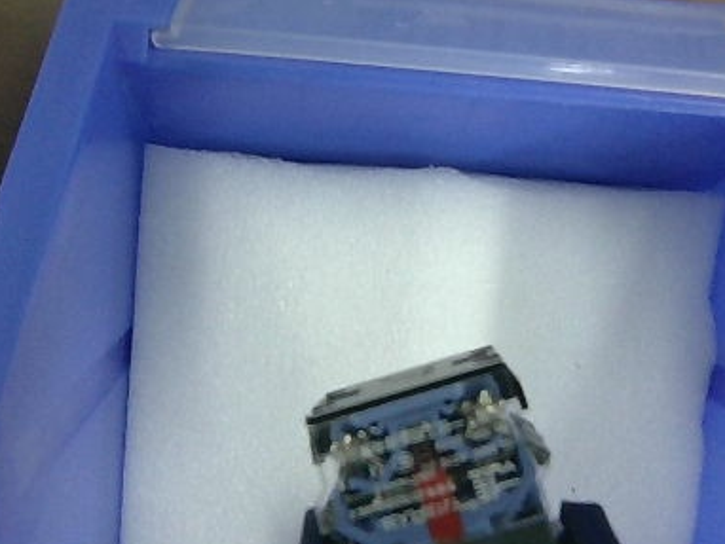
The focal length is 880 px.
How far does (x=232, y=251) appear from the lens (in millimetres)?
254

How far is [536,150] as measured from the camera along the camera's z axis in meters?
0.246

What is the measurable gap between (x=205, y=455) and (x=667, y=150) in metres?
0.158

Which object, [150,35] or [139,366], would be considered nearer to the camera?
[150,35]

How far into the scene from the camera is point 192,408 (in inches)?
10.21

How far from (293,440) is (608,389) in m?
0.096

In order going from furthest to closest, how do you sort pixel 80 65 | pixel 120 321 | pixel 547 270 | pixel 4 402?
pixel 547 270, pixel 120 321, pixel 80 65, pixel 4 402

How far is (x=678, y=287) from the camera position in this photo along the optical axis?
264mm

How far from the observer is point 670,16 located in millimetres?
231

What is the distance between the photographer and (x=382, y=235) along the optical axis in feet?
0.842

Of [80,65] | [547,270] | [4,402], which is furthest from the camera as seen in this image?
[547,270]

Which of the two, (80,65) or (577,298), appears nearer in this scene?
(80,65)

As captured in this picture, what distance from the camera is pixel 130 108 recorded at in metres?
0.224

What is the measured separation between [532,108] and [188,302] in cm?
11.0

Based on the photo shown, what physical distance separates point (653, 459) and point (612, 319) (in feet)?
0.152

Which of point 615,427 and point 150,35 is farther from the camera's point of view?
point 615,427

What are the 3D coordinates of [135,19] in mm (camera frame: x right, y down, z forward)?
(-53, -59, 207)

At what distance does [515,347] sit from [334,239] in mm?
63

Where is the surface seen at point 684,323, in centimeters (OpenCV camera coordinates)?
(9.8, 1.6, 26.6)

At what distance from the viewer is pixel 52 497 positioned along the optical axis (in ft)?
0.612

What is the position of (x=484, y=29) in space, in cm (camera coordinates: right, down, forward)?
(3.1, -6.1, 22.0)

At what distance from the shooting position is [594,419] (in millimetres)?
269
